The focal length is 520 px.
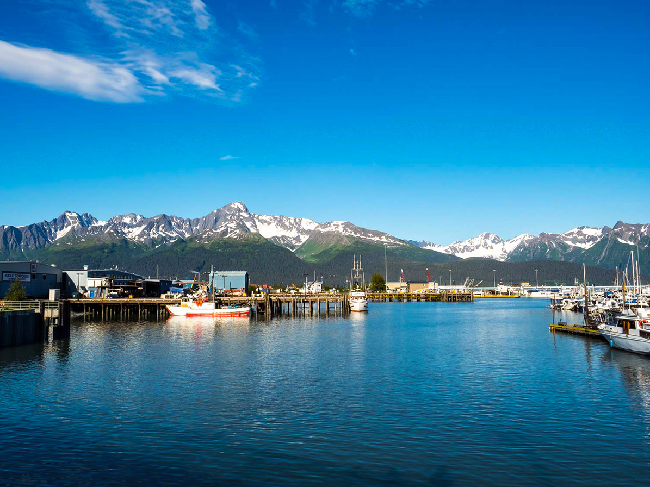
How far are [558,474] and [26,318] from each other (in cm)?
6436

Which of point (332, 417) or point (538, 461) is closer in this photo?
point (538, 461)

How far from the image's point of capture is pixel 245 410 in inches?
1308

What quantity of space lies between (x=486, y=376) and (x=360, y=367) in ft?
38.6

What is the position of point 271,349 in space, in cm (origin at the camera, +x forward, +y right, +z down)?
(6388, -652, 1296)

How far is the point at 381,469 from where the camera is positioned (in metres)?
23.4

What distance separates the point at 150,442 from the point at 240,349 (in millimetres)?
36823

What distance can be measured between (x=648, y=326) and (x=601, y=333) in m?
10.5

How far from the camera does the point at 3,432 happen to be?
28451mm

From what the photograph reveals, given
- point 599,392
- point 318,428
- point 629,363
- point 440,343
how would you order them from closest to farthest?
point 318,428, point 599,392, point 629,363, point 440,343

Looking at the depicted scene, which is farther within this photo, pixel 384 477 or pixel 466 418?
pixel 466 418

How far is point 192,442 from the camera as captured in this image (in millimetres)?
26925

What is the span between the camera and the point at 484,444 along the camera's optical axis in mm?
26620

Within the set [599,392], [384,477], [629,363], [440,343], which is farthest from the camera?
[440,343]

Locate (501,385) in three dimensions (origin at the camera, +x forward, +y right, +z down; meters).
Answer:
(41.23, 13.95, 11.20)

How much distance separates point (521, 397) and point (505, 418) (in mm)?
6253

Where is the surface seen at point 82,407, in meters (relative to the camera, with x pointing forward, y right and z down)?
(34.19, -15.88, 10.75)

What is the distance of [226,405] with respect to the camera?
34.8 m

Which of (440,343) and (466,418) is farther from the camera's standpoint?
(440,343)

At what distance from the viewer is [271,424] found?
3018 centimetres

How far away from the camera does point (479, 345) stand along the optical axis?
224ft

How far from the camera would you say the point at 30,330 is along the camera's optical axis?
6686cm

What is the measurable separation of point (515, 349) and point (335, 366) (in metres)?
26.4
